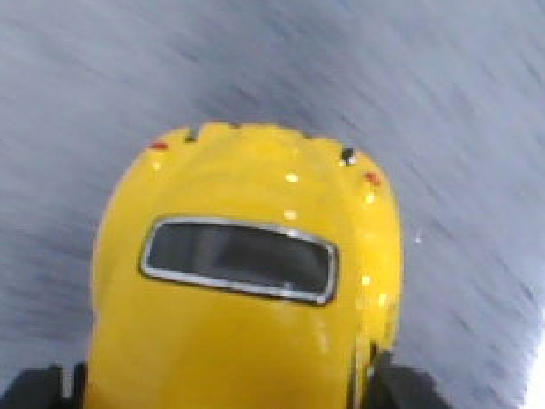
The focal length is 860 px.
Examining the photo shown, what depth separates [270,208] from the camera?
117 mm

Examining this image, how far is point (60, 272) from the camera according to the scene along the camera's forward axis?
0.204 meters

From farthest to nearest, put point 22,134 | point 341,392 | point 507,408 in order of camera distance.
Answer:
point 22,134, point 507,408, point 341,392

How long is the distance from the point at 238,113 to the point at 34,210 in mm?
55

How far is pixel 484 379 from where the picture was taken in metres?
0.190

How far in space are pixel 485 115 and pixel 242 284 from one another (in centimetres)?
10.2

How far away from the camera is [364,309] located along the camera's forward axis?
0.387 feet

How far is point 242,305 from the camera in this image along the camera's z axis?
11.1 cm

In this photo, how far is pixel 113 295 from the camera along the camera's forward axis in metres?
0.113

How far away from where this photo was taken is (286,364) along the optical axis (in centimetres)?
10.9

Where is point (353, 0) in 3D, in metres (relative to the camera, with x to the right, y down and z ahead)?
(0.018, -0.047, 0.202)

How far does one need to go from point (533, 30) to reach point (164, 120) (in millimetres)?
85

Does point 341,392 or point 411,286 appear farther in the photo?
point 411,286

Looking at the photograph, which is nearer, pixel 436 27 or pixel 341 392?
pixel 341 392

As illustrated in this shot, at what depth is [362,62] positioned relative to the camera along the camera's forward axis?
200 mm

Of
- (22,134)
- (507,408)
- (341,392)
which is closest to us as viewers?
(341,392)

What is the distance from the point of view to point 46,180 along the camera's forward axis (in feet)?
0.679

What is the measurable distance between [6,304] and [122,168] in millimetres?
43

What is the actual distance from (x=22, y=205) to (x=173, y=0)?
0.061 meters

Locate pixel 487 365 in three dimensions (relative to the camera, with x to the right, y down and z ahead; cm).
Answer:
(4.6, 3.5, 19.0)

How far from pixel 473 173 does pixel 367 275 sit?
8.1cm

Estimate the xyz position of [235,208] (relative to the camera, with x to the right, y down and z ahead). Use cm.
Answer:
(-0.5, 0.1, 11.7)
